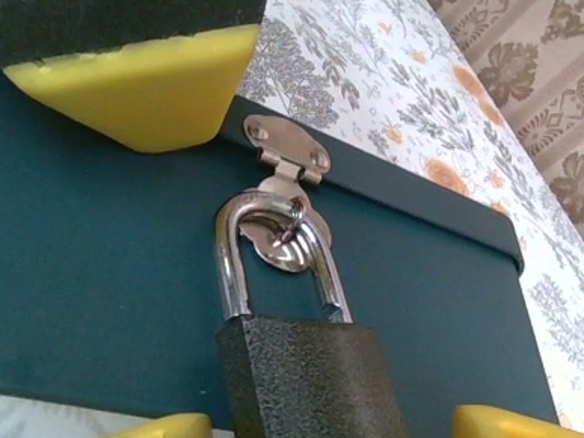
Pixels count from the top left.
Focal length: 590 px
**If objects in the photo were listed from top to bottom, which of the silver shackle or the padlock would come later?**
the padlock

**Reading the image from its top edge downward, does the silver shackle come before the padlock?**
yes

